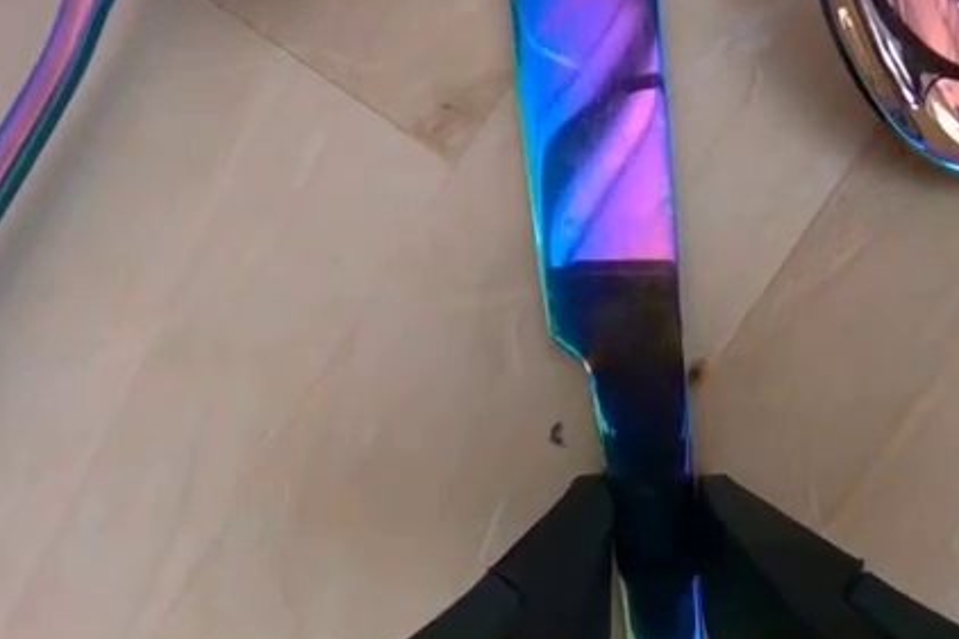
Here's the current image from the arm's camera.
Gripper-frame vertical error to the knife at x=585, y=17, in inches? 2.7 inches up.
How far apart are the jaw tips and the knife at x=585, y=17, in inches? 2.8 inches.
